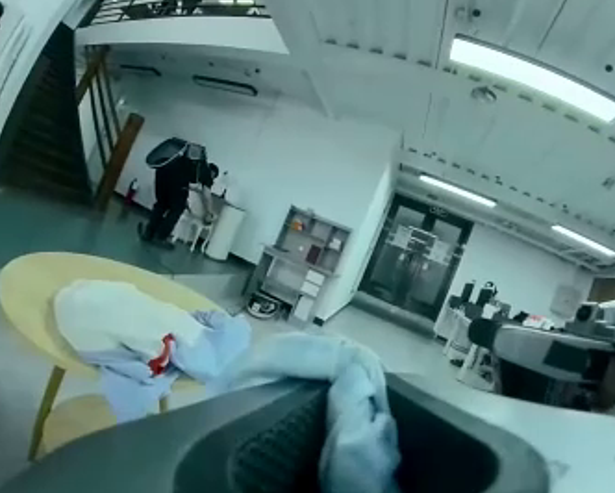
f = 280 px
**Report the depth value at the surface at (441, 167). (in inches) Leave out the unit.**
160.3

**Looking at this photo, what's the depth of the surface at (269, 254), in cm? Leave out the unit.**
367.9

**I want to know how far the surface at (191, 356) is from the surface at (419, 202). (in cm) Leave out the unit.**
559.4

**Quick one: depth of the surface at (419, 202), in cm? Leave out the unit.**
536.7

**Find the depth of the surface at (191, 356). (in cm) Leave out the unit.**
47.8

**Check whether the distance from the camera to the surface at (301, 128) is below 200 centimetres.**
No.

